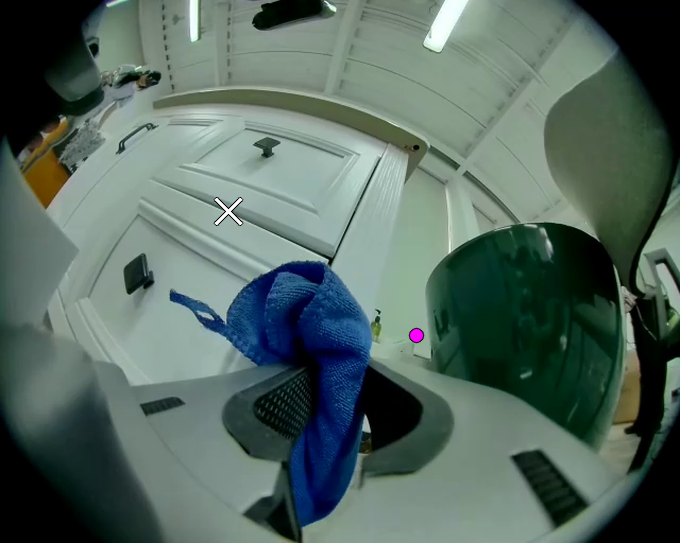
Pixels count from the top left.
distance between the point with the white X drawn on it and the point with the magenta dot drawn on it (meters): 1.048
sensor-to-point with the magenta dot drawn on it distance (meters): 0.899
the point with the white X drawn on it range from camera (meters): 0.141
